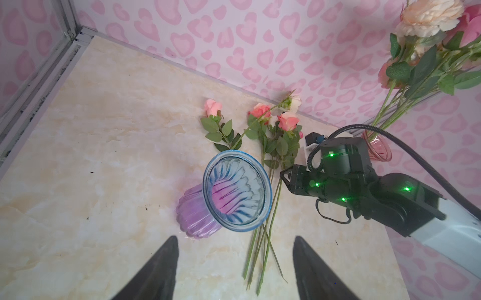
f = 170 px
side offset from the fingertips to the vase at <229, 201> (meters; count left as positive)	+0.005
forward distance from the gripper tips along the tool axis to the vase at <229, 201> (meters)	0.128
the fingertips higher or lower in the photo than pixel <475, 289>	higher
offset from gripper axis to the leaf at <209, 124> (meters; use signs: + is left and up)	[+0.065, -0.067]
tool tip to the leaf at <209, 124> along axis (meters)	0.399
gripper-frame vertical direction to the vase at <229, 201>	down
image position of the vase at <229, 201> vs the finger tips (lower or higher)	higher
